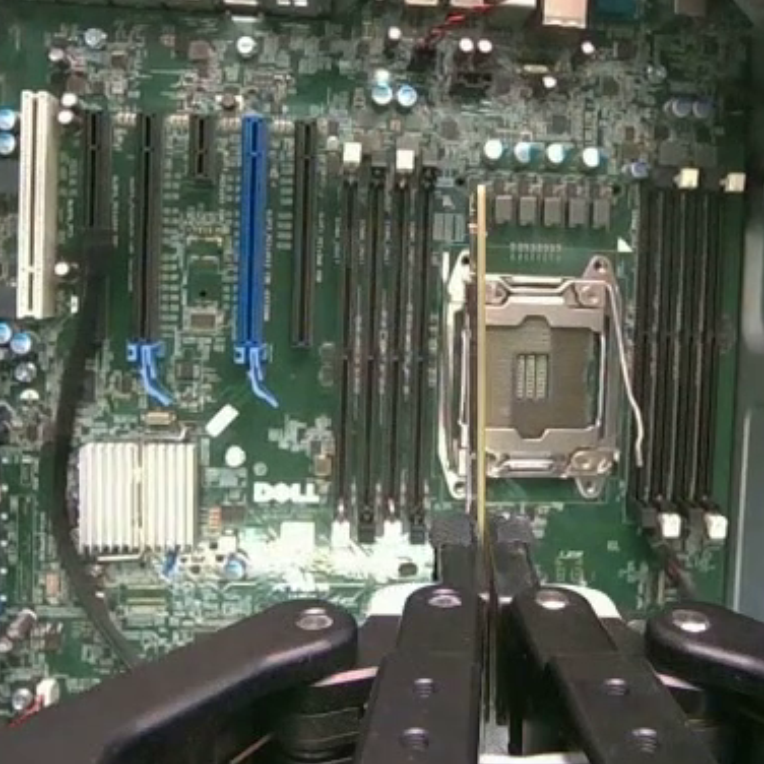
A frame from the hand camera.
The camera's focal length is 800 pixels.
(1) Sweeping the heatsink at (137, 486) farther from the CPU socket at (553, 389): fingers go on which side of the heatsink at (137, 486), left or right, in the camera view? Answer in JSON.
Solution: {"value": "right"}
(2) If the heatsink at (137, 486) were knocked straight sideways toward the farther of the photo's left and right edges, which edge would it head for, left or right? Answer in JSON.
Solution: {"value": "right"}
